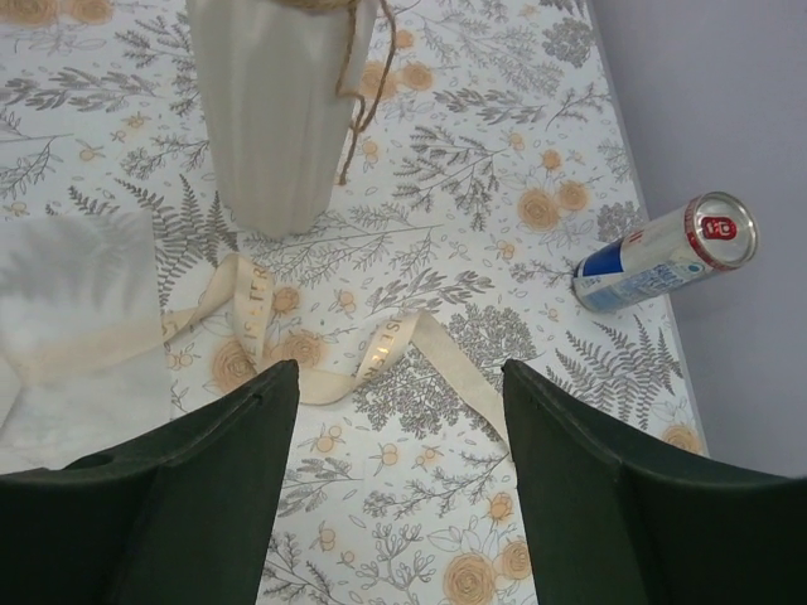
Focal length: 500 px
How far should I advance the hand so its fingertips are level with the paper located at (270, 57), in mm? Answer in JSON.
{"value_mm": 117}
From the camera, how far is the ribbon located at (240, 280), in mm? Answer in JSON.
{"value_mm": 327}
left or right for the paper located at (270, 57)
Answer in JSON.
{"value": "left"}
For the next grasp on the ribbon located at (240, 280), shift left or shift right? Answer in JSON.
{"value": "left"}
